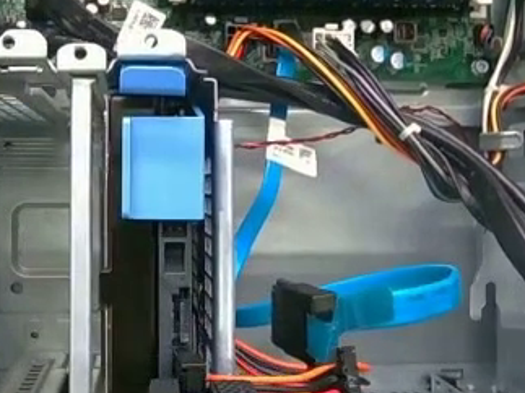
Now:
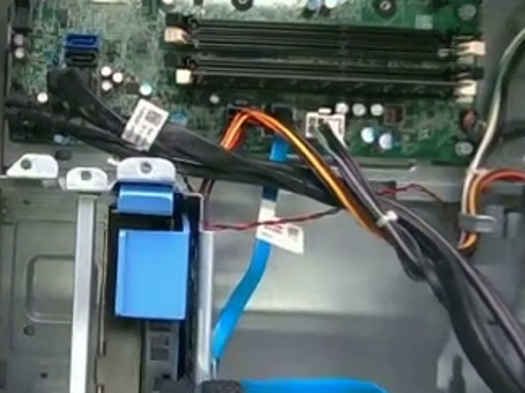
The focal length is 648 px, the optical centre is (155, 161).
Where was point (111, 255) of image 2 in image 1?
[113, 150]
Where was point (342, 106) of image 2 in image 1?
[349, 22]
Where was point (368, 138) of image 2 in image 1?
[378, 58]
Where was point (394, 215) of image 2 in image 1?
[417, 127]
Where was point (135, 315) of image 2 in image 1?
[145, 217]
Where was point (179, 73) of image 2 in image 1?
out of view
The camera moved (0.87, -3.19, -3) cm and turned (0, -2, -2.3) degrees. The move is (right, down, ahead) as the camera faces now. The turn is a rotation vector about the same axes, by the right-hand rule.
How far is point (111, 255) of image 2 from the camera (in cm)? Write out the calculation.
Match in image 1: (113, 150)
Lens distortion: small
Without the rotation = (113, 150) rotated by (0, 2, 2.3) degrees = (136, 149)
Shift in y = 149 - 255 = -106 px
Pixels from centre = 149 - 161 = -12 px
Depth = (focal length * move down - pixels from centre * move ahead) / shift = (648 * (-3.19) - (-12) * (-3)) / (-106) = (-2067.12 - 36) / (-106) = -2103.12 / (-106) = 19.8 cm
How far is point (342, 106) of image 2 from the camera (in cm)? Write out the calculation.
Match in image 1: (349, 22)
Lens distortion: small
Without the rotation = (349, 22) rotated by (0, 2, 2.3) degrees = (379, 29)
Shift in y = 29 - 106 = -77 px
Pixels from centre = 29 - 161 = -132 px
Depth = (focal length * move down - pixels from centre * move ahead) / shift = (648 * (-3.19) - (-132) * (-3)) / (-77) = (-2067.12 - 396) / (-77) = -2463.12 / (-77) = 32.0 cm
